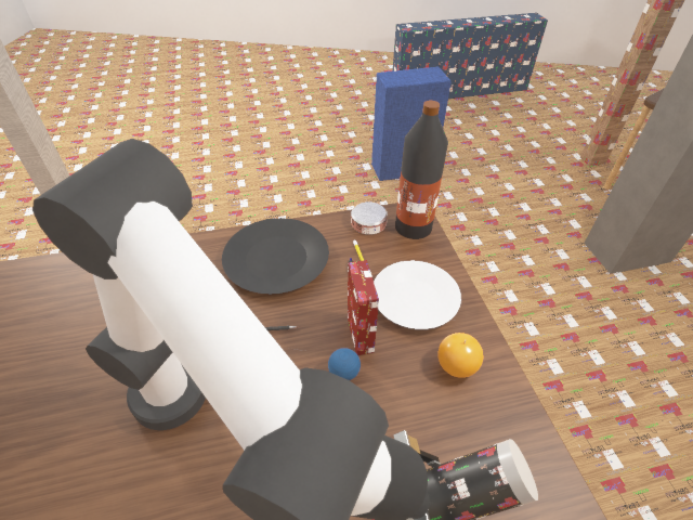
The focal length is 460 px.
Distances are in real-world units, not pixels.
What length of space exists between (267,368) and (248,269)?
0.654 m

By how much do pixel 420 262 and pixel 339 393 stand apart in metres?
0.659

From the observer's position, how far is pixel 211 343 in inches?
14.53

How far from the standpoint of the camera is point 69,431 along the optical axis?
0.753m

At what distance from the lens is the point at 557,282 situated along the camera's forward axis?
186.1 centimetres

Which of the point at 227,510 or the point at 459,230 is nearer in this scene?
the point at 227,510

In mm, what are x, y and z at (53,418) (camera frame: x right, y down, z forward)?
(-484, 262, 768)

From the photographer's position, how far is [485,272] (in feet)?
6.217

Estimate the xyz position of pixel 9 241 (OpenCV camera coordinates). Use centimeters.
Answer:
(-145.3, -8.2, 200.3)

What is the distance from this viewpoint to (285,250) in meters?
1.039

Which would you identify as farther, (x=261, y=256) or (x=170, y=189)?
(x=261, y=256)

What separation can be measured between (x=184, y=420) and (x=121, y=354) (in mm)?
200

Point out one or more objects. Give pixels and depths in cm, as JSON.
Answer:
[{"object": "box", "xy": [362, 307], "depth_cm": 75.3}, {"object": "plate", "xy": [275, 256], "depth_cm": 102.7}, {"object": "bottle", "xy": [421, 174], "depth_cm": 94.5}, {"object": "ball", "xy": [344, 363], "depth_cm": 78.3}]

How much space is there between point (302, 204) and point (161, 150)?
906 millimetres

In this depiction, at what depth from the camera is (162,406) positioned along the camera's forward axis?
74.7cm

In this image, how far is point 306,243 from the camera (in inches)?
41.40

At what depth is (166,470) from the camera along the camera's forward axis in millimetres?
712

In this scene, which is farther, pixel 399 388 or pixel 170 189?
pixel 399 388
